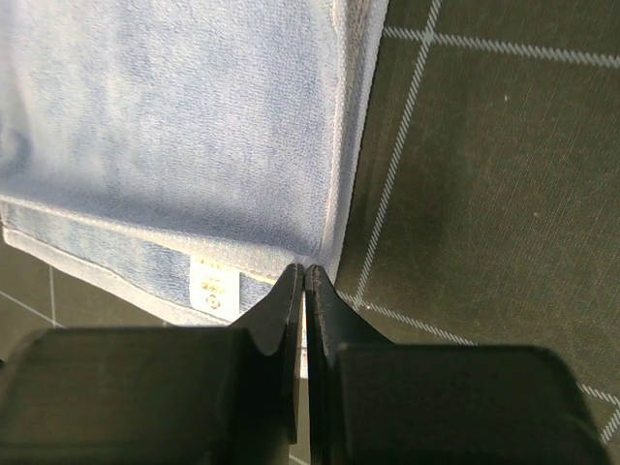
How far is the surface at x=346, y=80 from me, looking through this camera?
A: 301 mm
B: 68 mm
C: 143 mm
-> C: 143 mm
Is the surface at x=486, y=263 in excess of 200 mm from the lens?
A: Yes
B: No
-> B: No
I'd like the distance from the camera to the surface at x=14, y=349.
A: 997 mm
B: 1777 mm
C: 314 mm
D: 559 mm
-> C: 314 mm
